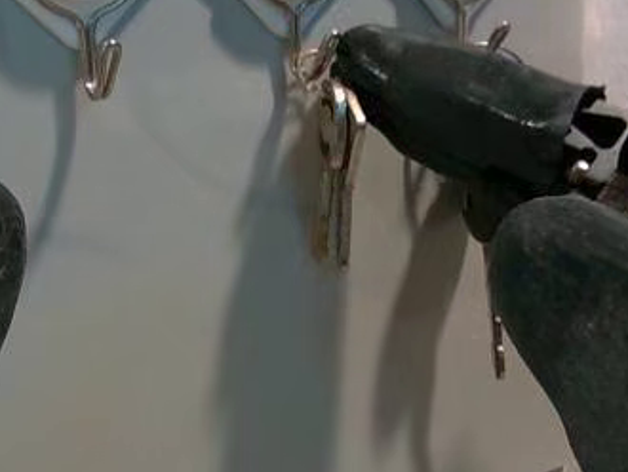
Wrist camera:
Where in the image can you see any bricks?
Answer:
no bricks visible
keys visible?
Answer:
yes
